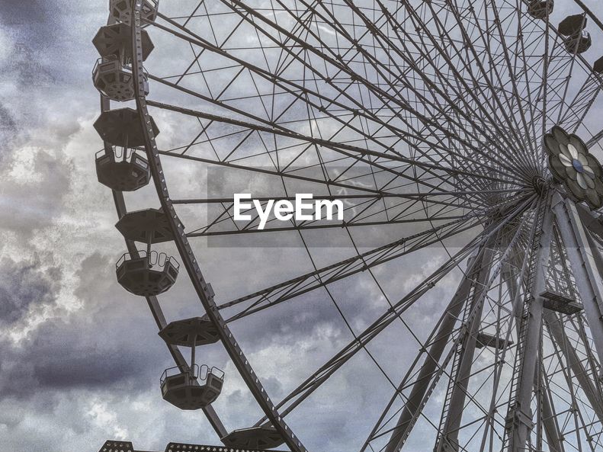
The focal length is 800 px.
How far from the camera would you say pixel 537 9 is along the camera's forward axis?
2656 centimetres

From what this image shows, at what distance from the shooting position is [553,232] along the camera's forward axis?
18930 mm

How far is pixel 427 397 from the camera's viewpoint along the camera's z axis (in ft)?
63.2

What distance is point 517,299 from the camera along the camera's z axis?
1969 cm

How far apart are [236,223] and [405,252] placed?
433 cm

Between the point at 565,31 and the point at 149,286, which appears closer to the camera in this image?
the point at 149,286

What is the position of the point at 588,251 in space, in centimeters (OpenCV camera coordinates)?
(627, 55, 1705)

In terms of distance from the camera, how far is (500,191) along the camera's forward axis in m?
20.9

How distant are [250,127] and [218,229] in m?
2.49

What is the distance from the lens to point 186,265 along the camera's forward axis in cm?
1669

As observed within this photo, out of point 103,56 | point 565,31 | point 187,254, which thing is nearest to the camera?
point 187,254

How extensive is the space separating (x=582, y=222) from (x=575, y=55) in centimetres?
988

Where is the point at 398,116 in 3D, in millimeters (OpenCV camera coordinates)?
(2580, -2927, 21013)

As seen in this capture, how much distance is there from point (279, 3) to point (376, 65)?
3098 mm

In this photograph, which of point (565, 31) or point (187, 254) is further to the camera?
point (565, 31)

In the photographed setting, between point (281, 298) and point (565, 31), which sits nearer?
point (281, 298)

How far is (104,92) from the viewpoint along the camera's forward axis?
19.6 metres

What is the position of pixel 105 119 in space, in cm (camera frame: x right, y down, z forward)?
(-459, -251, 1897)

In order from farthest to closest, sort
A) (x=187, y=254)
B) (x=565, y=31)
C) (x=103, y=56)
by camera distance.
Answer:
(x=565, y=31) → (x=103, y=56) → (x=187, y=254)

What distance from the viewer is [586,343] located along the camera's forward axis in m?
18.8

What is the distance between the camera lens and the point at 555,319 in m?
20.3

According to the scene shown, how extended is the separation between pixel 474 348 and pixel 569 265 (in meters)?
4.00

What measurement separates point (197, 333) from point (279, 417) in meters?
2.54
